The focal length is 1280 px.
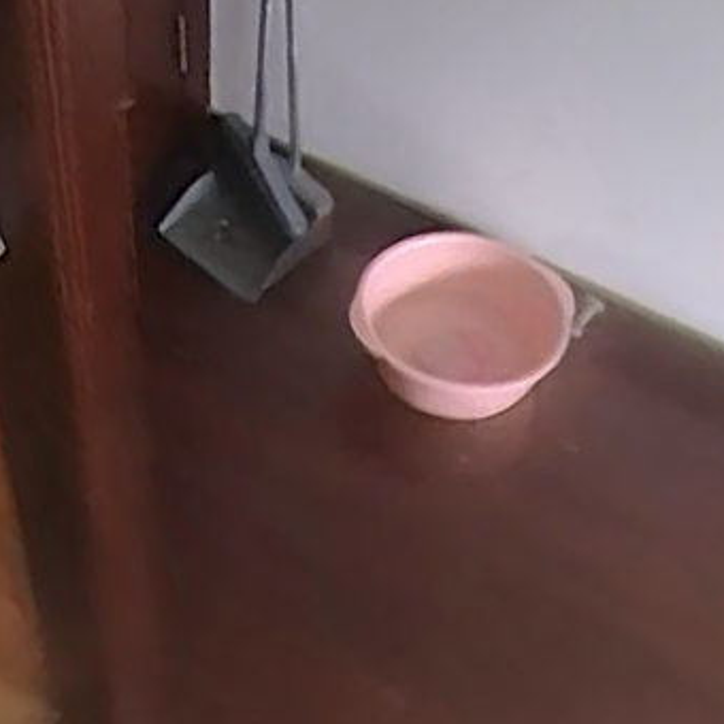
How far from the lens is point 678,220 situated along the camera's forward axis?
207.5cm

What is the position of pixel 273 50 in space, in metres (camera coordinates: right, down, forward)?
(-0.136, -0.479, 1.943)

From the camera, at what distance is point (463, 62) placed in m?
1.944

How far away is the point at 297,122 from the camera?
78.49 inches

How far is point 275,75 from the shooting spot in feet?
6.447

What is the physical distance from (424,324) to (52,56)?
1.286m

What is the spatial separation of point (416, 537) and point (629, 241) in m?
0.603

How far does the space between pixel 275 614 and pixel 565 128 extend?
87.3 centimetres

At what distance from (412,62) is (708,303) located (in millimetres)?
635

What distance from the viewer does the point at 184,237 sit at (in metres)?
2.004

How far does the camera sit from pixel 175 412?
78.82 inches

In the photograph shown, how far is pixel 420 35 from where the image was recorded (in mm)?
1910

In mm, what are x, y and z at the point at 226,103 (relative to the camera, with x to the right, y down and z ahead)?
(-221, -423, 2073)

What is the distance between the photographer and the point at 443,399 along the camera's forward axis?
71.87 inches

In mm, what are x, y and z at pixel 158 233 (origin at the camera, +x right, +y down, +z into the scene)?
(-326, -206, 2044)

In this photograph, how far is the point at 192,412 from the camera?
200.2 centimetres

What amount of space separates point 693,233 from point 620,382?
0.291m

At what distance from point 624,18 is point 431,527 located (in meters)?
0.824
